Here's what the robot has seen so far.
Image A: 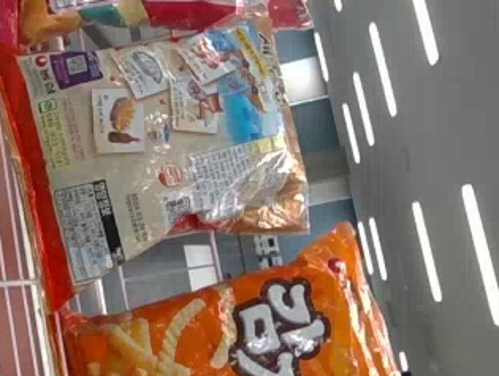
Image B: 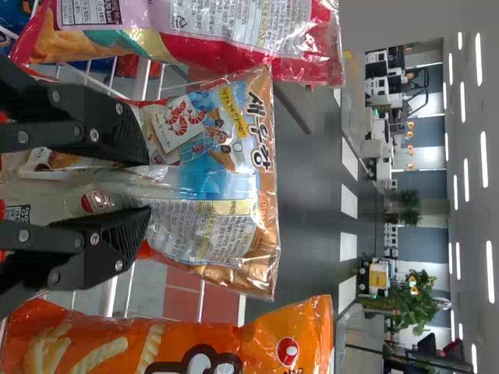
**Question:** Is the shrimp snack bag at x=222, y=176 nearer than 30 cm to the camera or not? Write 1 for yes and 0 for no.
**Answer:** 1

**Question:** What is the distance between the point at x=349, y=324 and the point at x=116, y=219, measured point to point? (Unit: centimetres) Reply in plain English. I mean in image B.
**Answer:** It's about 620.5 cm.

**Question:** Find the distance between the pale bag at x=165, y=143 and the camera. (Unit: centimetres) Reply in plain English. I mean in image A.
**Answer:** It's roughly 38.2 cm from the lens.

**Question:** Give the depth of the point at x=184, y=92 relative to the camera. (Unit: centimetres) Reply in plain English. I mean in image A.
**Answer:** It's 39.5 cm away.

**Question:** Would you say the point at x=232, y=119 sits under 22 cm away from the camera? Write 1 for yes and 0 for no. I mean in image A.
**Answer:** 0

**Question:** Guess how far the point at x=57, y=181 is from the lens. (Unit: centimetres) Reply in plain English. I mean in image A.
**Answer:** Approximately 36.9 cm.

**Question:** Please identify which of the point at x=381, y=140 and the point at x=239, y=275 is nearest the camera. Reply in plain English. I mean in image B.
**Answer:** The point at x=239, y=275 is closest.

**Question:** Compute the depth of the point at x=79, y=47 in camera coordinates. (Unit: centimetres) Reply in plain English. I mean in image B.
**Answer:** I'd say 21.4 cm.

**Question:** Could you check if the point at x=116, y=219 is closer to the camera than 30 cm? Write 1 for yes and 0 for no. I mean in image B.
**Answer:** 1

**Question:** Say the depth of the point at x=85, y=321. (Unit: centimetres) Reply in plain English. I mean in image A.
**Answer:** Roughly 40.8 cm from the viewpoint.

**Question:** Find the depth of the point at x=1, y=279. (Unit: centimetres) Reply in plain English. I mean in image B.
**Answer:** Depth: 10.3 cm.

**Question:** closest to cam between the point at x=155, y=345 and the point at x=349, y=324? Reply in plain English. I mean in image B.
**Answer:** I'd say the point at x=155, y=345.

